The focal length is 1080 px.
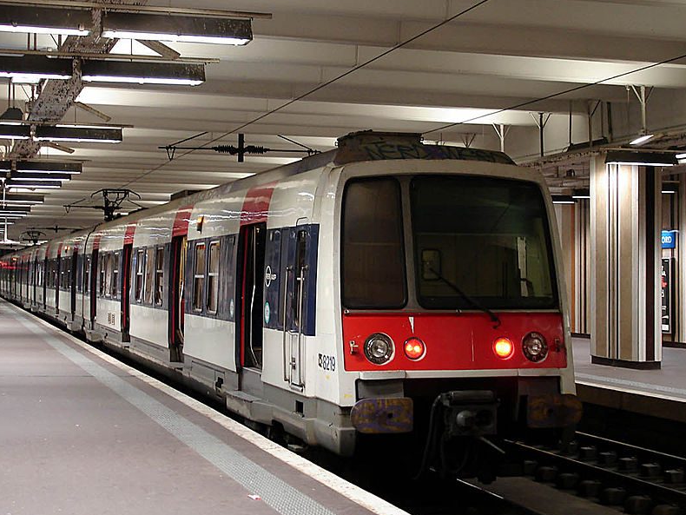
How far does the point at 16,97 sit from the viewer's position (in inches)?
792

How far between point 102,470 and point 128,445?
4.00 feet

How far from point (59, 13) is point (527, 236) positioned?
16.1ft

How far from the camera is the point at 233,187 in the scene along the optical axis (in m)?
13.6

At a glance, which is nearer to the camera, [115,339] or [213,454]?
[213,454]

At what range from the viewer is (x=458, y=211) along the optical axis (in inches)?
376

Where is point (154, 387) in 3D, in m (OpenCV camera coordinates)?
(-2.53, 1.75, 14.41)

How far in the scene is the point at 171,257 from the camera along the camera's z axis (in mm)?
16588

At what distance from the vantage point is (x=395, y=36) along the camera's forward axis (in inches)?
569

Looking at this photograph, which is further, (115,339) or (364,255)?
(115,339)

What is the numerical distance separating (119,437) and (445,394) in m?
3.32

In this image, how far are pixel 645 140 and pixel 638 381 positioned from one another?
12.5 feet

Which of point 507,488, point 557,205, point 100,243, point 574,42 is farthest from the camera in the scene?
point 557,205

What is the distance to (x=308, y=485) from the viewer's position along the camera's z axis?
25.9 ft

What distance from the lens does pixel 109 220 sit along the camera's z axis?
26587 millimetres

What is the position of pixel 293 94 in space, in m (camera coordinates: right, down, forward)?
(-0.87, -2.86, 18.77)

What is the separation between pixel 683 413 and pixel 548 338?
5.33 m

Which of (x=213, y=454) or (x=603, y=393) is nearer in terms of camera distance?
(x=213, y=454)

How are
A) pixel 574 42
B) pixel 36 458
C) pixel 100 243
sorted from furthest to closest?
pixel 100 243 → pixel 574 42 → pixel 36 458

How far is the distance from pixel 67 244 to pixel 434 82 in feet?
52.3

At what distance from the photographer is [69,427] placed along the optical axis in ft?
35.6

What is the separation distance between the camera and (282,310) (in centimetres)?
1027

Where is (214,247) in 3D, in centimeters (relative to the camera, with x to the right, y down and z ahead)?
(-162, -12, 1358)
